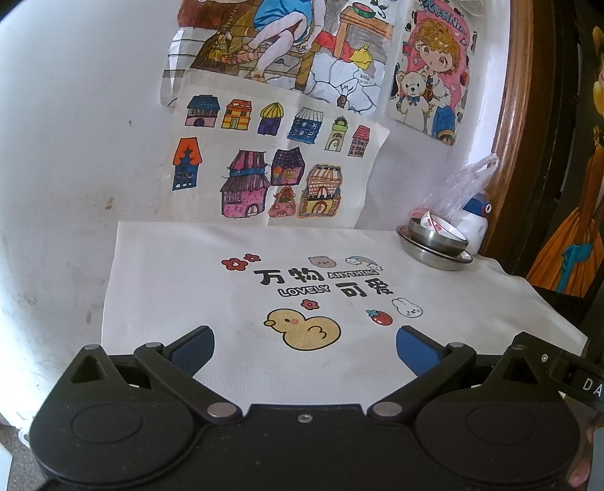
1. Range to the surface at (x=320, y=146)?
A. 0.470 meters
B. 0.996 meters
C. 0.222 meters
A. 0.470 meters
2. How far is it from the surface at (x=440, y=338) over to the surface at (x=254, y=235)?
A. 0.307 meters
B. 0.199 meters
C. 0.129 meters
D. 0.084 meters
A. 0.307 meters
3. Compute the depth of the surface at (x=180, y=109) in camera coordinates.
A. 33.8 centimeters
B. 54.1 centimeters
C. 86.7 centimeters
A. 33.8 centimeters
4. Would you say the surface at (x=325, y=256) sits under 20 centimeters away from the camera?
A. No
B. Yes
A. No
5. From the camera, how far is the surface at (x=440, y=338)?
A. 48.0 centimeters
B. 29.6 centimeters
B. 29.6 centimeters
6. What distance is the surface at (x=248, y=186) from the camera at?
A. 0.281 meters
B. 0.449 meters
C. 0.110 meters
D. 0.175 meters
B. 0.449 meters
